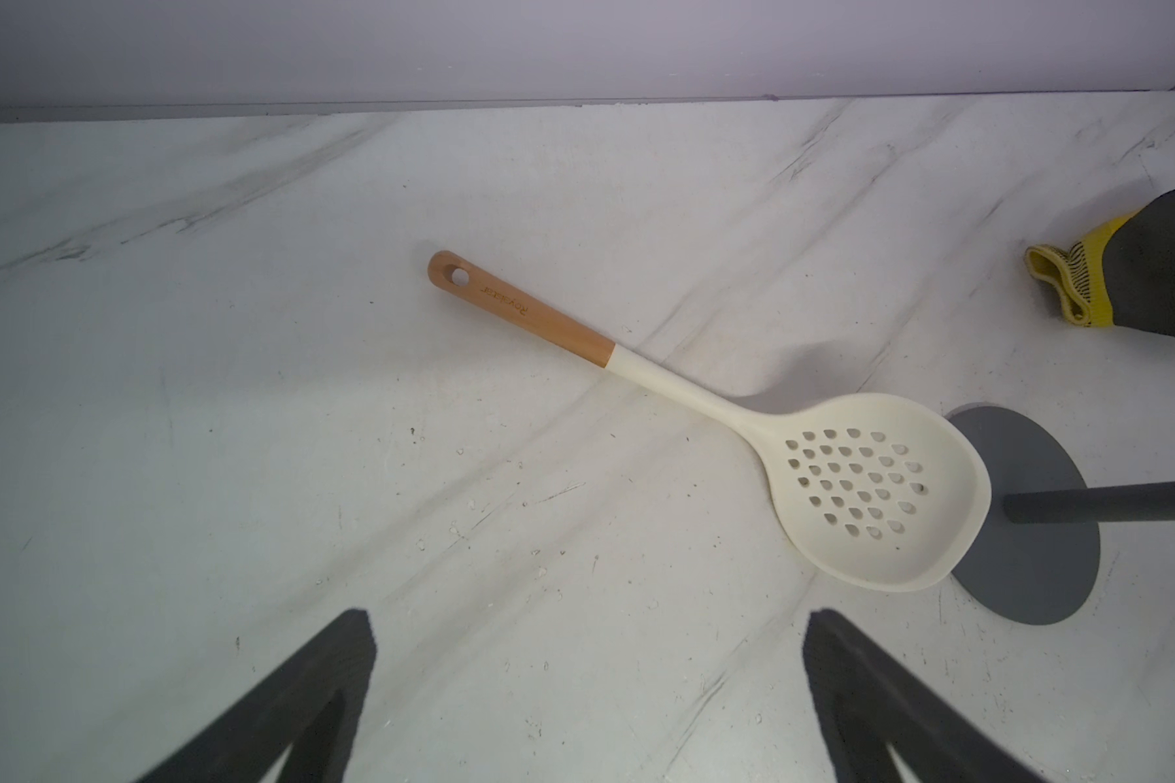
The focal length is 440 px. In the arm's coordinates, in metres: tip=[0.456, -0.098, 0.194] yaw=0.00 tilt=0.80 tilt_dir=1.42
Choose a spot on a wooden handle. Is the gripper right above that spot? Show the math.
Wooden handle: at (471, 285)
Going straight down, the gripper lands at: (548, 576)
Offset right in the picture: about -0.054 m
Offset up in the picture: about 0.157 m
Picture right, in the arm's axes = (cos(yaw), sin(yaw)) = (cos(0.00), sin(0.00)) = (1.000, 0.000)
Picture up, in the arm's axes = (-sin(yaw), cos(yaw)) = (0.000, 1.000)
Move = offset right * picture right + offset up * picture up = -0.054 * (1.000, 0.000) + 0.157 * (0.000, 1.000) = (-0.054, 0.157) m
Target = tip + move = (0.456, -0.098) + (-0.054, 0.157) = (0.402, 0.059) m
Length of the move = sqrt((-0.054)^2 + 0.157^2) = 0.166 m
Lined up (within 0.02 m)? 0.166 >= 0.02, so no
